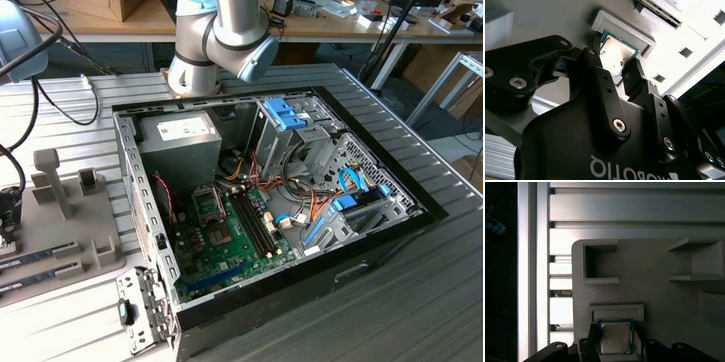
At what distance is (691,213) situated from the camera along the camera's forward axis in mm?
172

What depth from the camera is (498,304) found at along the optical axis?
985 millimetres

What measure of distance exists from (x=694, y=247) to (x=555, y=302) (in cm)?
16.0

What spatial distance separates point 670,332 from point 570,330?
0.112 meters

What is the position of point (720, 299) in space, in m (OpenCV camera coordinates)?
(0.108, 0.023, 0.137)

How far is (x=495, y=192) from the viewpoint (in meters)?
0.990

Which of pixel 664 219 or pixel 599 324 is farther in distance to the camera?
pixel 664 219

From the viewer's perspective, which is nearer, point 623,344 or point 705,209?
point 623,344

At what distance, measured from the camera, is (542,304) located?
0.558 feet

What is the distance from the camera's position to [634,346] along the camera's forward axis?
14.4cm

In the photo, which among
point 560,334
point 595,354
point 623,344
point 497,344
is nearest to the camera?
point 595,354

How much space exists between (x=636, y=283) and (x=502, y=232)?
1.132 meters

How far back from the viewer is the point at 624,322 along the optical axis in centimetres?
15.0

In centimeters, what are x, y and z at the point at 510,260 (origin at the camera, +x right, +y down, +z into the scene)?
(-62.4, -9.8, 98.6)

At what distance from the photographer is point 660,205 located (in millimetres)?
172

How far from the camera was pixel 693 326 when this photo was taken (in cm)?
16.4

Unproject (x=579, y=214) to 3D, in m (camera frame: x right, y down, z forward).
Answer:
(-0.029, -0.070, 0.171)

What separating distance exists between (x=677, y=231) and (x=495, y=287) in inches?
45.49

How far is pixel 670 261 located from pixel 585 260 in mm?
97

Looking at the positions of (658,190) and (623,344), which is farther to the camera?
(658,190)

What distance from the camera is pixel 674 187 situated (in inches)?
6.78

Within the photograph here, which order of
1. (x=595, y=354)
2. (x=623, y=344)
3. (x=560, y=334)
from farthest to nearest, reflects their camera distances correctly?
(x=560, y=334) → (x=623, y=344) → (x=595, y=354)

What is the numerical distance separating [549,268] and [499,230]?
1.072m
